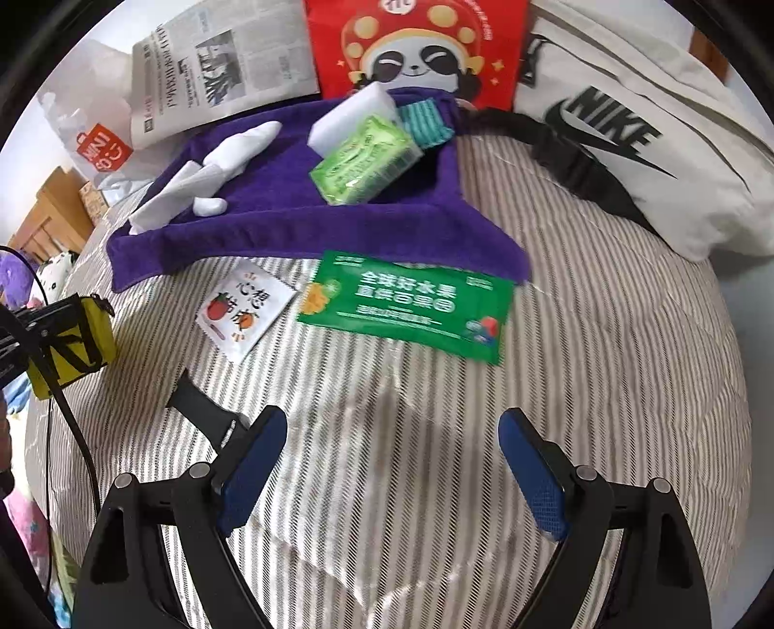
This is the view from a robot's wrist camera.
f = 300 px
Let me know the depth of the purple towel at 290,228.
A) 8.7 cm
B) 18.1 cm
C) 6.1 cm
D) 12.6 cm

B) 18.1 cm

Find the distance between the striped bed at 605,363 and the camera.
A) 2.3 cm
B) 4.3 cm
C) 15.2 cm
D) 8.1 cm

C) 15.2 cm

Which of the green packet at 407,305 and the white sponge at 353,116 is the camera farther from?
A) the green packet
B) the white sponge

B) the white sponge

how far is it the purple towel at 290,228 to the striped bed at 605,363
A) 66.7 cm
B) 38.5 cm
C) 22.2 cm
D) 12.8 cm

C) 22.2 cm

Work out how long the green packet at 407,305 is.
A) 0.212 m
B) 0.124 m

B) 0.124 m

